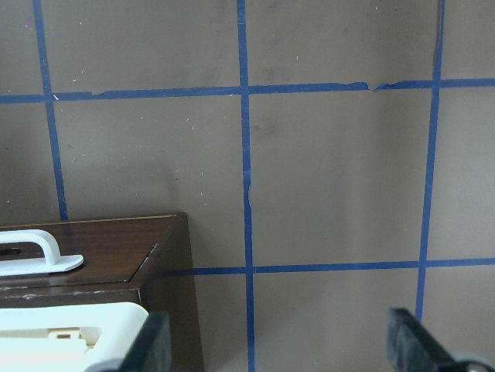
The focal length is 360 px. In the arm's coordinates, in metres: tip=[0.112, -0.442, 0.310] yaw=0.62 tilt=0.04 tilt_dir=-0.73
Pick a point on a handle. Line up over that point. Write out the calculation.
Handle: at (40, 236)
Spot straight below the gripper: (257, 197)
Offset right in the picture ≈ -0.210 m
Offset up in the picture ≈ -0.010 m
Picture right, in the arm's axes = (cos(yaw), sin(yaw)) = (cos(0.62), sin(0.62)) = (0.814, 0.581)
Picture up, in the arm's axes = (-sin(yaw), cos(yaw)) = (-0.581, 0.814)
Move = offset right × picture right + offset up × picture up = -0.210 × (0.814, 0.581) + (-0.010) × (-0.581, 0.814) = (-0.165, -0.130) m
Goal = tip + move = (0.112, -0.442) + (-0.165, -0.130) = (-0.053, -0.572) m
Distance to move = √((-0.165)² + (-0.130)²) = 0.210 m
Lined up before the move (within 0.02 m)? 0.210 ≥ 0.02, so no
